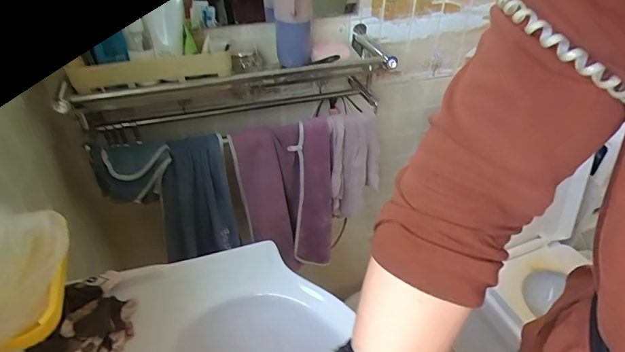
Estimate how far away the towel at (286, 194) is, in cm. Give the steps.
Opposite edges: (295, 123), (296, 272)
Physical size ≈ 33.3 cm
Apparent size = √((296 - 295)² + (272 - 123)²) = 149 px
Focal length ≈ 390 px
Depth = focal length · physical size / apparent size = 390 · 33.3 / 149 = 87.2 cm
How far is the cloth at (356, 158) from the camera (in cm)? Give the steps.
Opposite edges: (349, 112), (354, 214)
Physical size ≈ 23.4 cm
Apparent size = √((354 - 349)² + (214 - 112)²) = 102 px
Depth = focal length · physical size / apparent size = 390 · 23.4 / 102 = 89.5 cm
